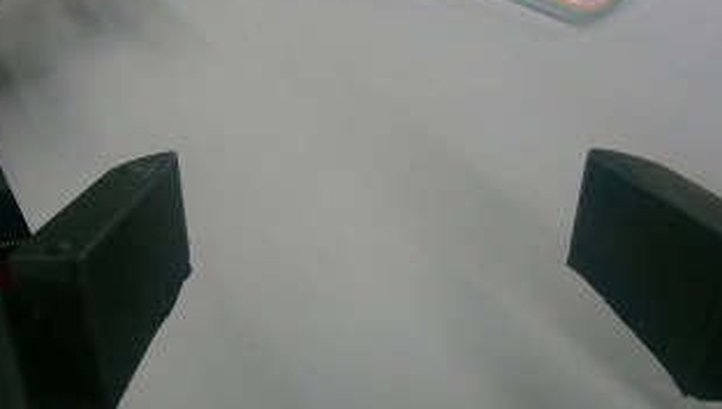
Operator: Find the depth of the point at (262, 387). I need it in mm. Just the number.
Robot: 180
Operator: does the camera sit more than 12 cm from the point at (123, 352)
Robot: no
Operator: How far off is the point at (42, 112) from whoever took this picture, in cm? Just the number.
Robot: 30.3
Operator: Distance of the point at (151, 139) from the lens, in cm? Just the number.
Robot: 25.8
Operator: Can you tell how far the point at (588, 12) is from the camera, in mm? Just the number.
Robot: 203
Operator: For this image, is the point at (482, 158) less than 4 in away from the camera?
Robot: no
